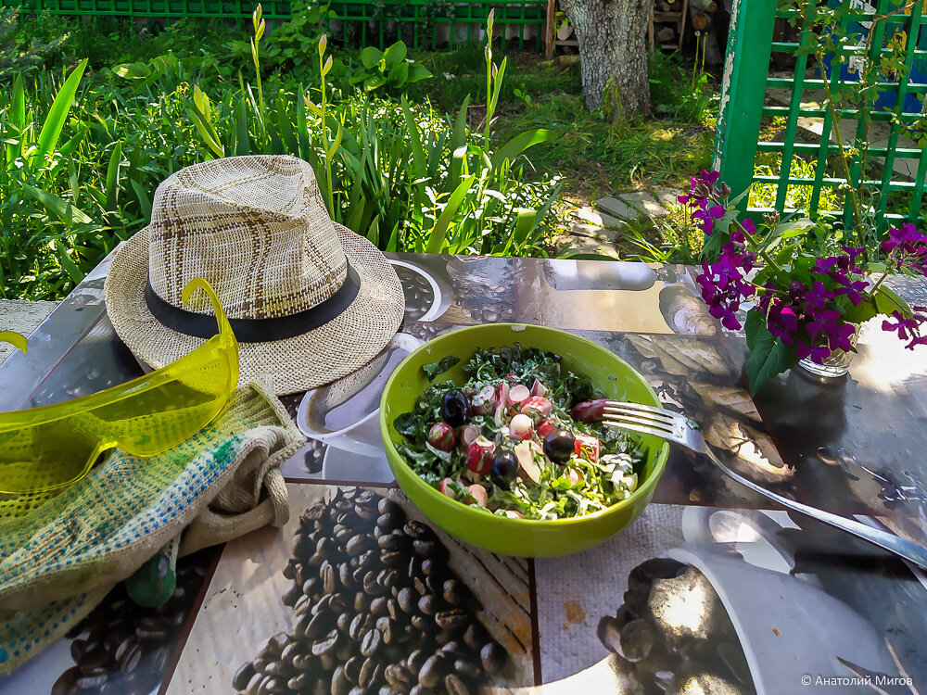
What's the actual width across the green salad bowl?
20 cm

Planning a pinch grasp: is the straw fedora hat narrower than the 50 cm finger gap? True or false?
true

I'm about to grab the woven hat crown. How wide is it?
17 cm

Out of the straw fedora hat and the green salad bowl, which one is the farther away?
the straw fedora hat

